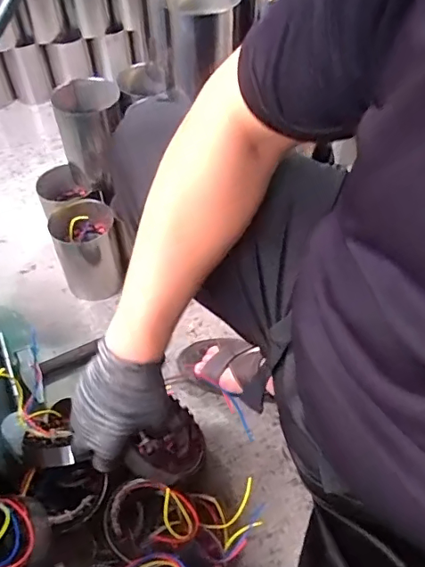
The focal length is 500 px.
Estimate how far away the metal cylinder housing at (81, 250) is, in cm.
99.4
